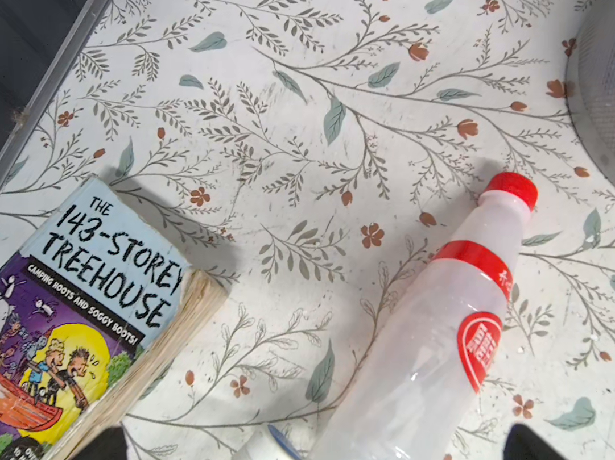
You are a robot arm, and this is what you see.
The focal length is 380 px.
Prompt: Which way should the camera pan to push the book at pixel (56, 347) out of the frame as quickly as possible: right or left?
Response: right

Prompt: If this photo were turned upside down, which would then appear higher in it: the white red-labelled bottle at pixel (378, 451) or the book at pixel (56, 347)?
Response: the white red-labelled bottle

Prompt: To crop the white red-labelled bottle at pixel (378, 451) out of the photo while keeping the book at pixel (56, 347), which edge should you trim from: bottom or top?
Response: bottom

Prompt: From the camera's viewpoint, should the book at pixel (56, 347) be moved left or right to close the sideways gap to the white red-labelled bottle at pixel (378, 451)?
Response: right

